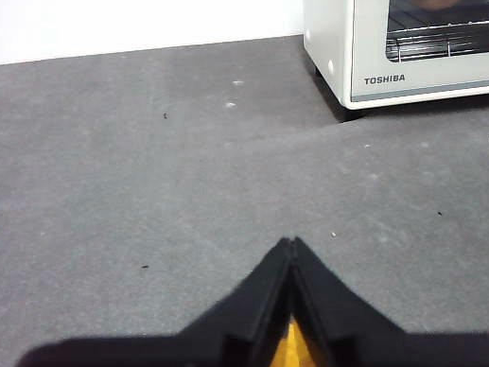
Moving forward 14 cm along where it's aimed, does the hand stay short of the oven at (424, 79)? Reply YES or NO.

YES.

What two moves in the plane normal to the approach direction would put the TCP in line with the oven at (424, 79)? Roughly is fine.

13 cm to the right and 0 cm up.

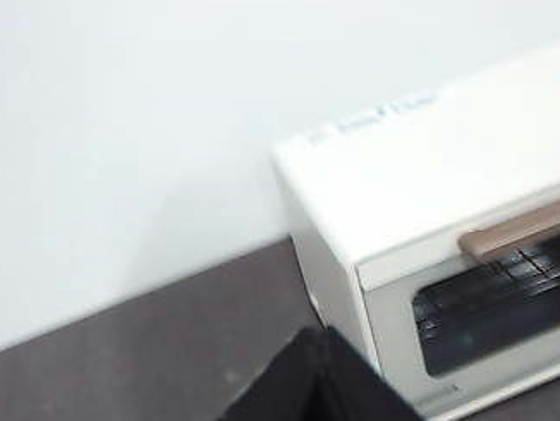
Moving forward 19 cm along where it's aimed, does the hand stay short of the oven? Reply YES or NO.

YES.

